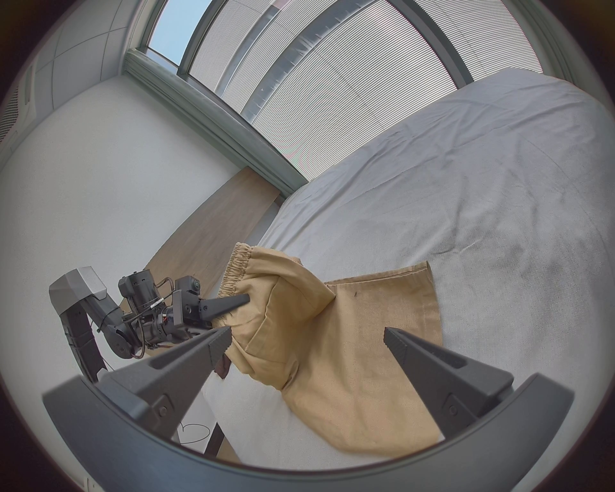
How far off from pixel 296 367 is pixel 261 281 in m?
0.178

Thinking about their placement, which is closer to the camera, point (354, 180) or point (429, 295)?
point (429, 295)

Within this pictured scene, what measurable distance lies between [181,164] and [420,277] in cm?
153.5

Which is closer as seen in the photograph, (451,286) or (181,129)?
(451,286)

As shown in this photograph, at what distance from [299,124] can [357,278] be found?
1.248 metres

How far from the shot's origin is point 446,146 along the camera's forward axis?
0.329 m

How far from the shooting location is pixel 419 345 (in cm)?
6.3

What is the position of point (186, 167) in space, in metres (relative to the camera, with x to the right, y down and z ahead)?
(-0.929, -0.605, 1.026)

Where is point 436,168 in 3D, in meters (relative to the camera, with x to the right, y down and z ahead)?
(0.316, -0.190, 0.319)

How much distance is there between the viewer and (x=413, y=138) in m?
0.502

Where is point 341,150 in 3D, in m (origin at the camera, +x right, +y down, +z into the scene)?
(0.260, -0.717, 1.120)

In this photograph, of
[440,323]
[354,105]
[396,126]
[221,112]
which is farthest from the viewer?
[221,112]

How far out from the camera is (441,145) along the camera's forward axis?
1.145 ft

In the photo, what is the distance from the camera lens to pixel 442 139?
0.357 m

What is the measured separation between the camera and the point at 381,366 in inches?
7.17

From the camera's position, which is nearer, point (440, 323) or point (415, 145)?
point (440, 323)

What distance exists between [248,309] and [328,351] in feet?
0.526

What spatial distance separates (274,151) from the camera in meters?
1.215

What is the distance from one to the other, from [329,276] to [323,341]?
6.00 inches

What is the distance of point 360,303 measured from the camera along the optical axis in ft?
0.908

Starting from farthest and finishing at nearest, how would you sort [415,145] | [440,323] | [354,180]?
[354,180] → [415,145] → [440,323]

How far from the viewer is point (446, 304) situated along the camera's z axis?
0.169m

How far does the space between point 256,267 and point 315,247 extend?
31.4cm
